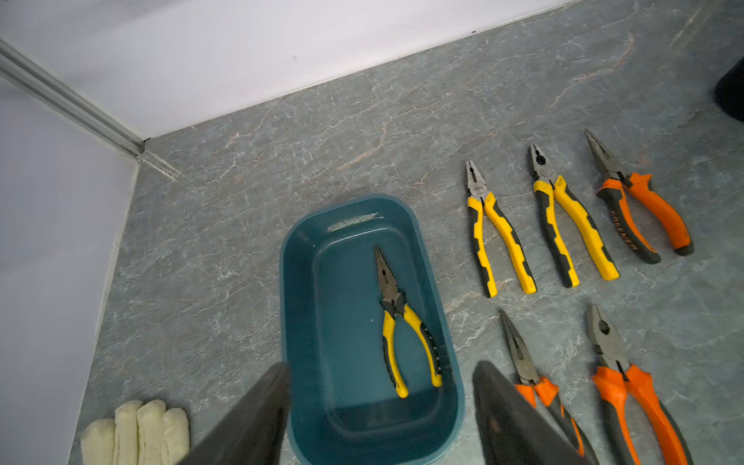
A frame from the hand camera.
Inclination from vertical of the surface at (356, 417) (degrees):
84
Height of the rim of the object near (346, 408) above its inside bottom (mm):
62
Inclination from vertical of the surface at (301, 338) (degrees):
6
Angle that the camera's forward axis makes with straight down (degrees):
25
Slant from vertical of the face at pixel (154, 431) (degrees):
81
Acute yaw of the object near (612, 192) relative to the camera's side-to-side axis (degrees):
79
